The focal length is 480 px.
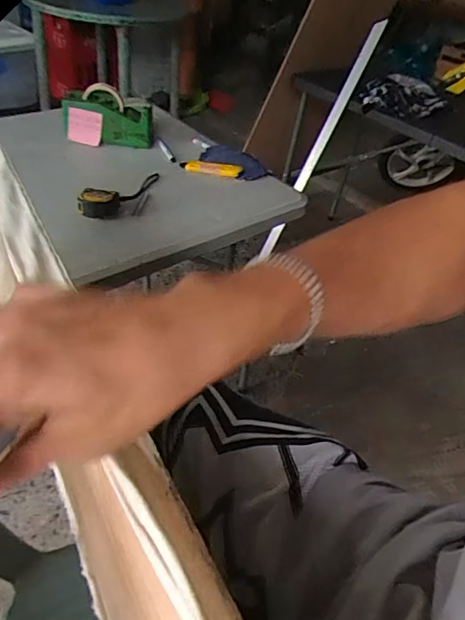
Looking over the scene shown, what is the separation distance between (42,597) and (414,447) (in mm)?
1202

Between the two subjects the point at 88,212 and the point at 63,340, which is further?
the point at 88,212

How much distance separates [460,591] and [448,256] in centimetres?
17.7

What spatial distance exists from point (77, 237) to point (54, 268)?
0.559 meters

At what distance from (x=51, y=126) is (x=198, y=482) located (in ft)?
3.348

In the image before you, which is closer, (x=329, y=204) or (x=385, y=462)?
(x=385, y=462)

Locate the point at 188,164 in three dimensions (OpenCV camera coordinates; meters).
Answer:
(-0.102, -0.336, 1.117)

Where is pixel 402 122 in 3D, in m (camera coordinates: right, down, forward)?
(0.592, -0.651, 1.676)

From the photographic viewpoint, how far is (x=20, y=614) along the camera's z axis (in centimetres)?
73.2

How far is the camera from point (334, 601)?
340 mm

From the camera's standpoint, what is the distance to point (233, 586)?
0.388m

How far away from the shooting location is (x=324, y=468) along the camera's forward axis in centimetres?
40.4

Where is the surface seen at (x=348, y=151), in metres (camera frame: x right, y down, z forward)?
(0.556, -0.757, 2.304)

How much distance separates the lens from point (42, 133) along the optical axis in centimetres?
110.3

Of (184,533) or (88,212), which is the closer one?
(184,533)

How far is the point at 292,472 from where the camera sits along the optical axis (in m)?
0.400

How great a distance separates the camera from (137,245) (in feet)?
3.171

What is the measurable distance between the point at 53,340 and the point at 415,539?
291mm

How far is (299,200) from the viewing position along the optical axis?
106.8cm

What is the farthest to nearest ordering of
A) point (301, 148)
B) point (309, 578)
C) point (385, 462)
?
point (301, 148)
point (385, 462)
point (309, 578)

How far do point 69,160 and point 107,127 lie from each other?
12.9cm

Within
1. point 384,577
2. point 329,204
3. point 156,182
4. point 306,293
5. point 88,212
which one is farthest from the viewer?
point 329,204

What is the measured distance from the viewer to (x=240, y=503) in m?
0.397
